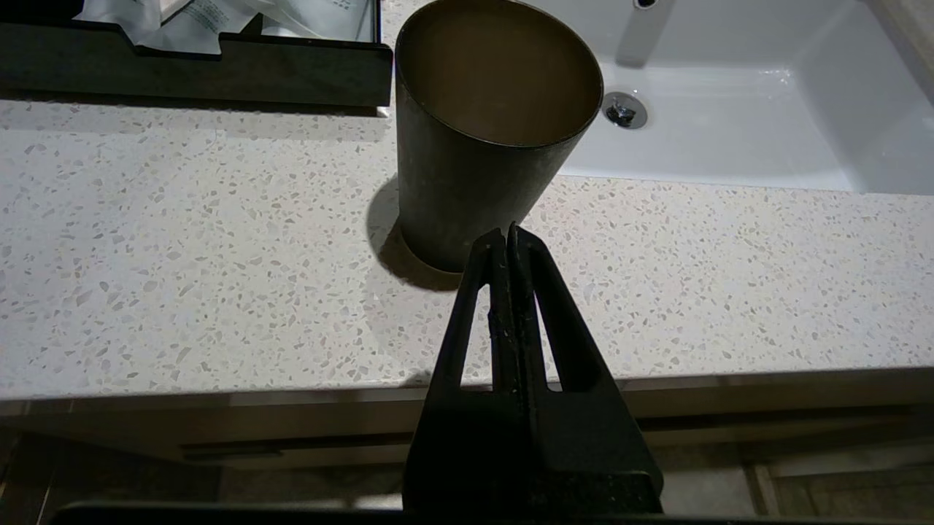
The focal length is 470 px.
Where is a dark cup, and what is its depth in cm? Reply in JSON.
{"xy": [498, 70], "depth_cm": 20.5}
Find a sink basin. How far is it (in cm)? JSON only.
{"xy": [770, 81], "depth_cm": 60.2}
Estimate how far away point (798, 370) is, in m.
0.267
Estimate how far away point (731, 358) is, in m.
0.262
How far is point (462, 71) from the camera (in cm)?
20.4
